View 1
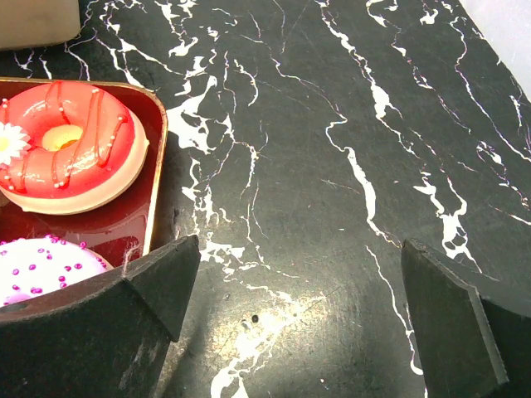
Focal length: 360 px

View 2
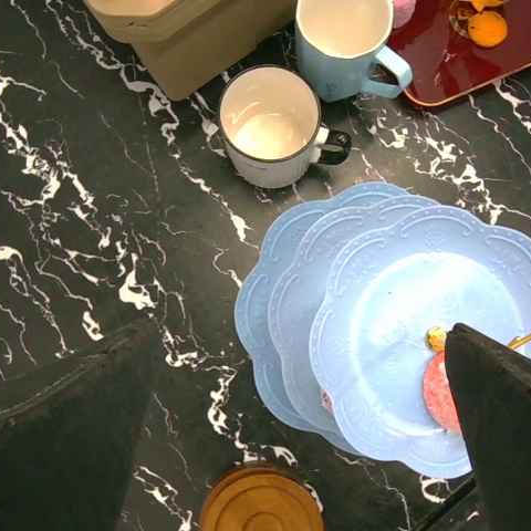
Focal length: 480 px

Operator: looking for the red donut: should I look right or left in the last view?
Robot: right
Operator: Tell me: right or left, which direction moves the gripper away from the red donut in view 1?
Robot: right
